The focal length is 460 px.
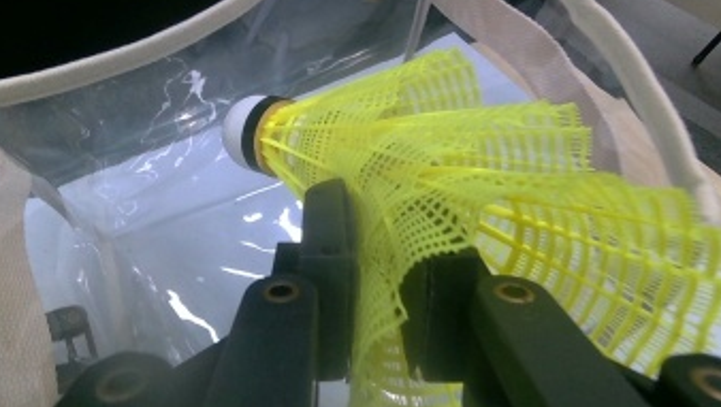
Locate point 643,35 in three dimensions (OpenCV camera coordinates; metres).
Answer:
(0.960, -0.576, 1.625)

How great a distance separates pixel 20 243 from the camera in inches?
6.73

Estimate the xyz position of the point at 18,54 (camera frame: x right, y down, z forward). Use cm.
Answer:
(-53.0, -23.1, 66.8)

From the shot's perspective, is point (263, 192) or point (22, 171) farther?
point (263, 192)

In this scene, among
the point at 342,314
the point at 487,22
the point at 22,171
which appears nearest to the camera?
the point at 342,314

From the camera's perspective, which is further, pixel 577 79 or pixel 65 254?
pixel 65 254

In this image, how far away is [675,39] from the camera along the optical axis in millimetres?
1614

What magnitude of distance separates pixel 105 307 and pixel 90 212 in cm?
8.3

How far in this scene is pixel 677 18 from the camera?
5.524ft

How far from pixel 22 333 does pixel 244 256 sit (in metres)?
0.17

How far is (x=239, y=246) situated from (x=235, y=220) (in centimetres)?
2.2

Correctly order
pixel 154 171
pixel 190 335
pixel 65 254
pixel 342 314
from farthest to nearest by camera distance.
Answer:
pixel 154 171, pixel 65 254, pixel 190 335, pixel 342 314

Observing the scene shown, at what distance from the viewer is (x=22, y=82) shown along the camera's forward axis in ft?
0.45

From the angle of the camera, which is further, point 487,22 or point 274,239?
point 274,239

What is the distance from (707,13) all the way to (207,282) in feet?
5.01

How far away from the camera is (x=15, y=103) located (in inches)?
5.58

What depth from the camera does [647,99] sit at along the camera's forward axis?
15.7 cm

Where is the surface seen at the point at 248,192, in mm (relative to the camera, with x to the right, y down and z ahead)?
(-88, -8, 356)

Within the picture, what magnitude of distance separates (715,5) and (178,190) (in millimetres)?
1500

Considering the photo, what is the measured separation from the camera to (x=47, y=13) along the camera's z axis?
64.1 centimetres

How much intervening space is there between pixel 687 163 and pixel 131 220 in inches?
13.05

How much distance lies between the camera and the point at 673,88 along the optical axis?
148.3cm

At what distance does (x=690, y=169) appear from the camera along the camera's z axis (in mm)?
121
